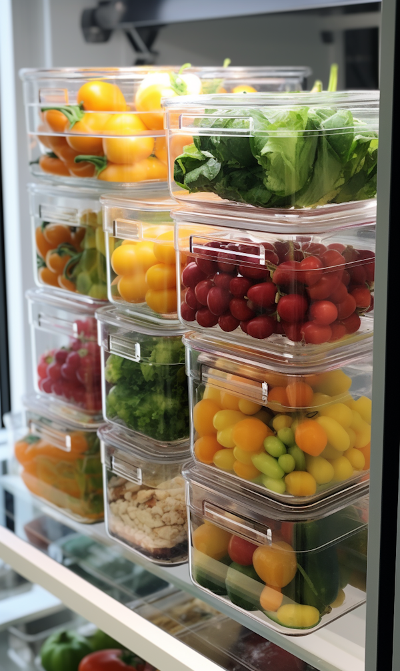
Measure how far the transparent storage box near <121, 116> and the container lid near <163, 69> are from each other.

7.1 cm

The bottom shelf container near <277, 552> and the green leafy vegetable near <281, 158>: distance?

31.9 cm

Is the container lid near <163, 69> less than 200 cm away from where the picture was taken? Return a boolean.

true

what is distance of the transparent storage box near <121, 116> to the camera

102.8 cm

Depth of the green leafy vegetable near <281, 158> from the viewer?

84.0 cm

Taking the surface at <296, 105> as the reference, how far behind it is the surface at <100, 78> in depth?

20.1 cm

